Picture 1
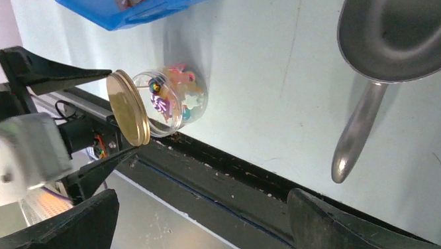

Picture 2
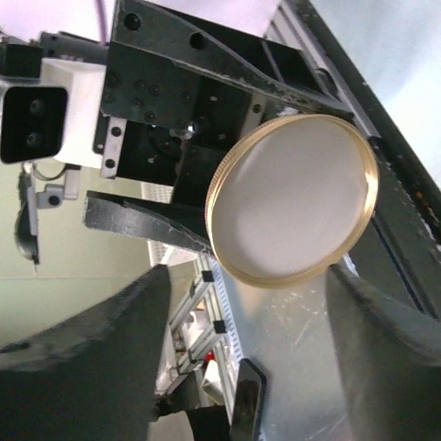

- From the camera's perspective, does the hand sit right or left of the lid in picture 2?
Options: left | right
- left
